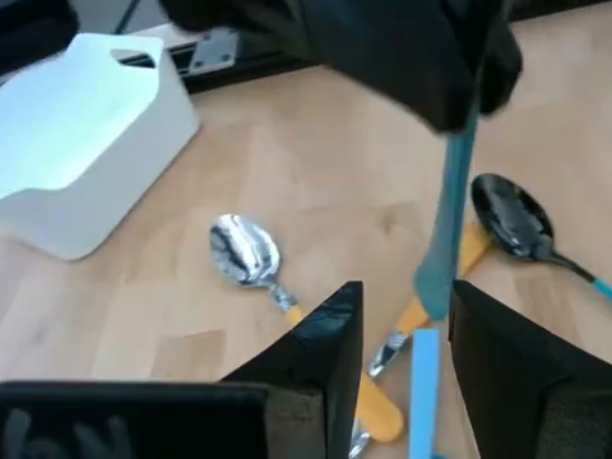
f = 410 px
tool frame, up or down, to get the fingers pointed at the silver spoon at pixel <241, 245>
down
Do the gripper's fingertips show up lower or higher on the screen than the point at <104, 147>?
lower
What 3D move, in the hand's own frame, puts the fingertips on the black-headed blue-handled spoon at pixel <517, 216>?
right: 8.2 cm, down: 2.1 cm and forward: 14.5 cm
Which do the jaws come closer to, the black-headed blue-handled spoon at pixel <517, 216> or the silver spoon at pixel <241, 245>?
the black-headed blue-handled spoon
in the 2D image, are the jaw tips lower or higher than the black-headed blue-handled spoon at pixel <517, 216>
lower
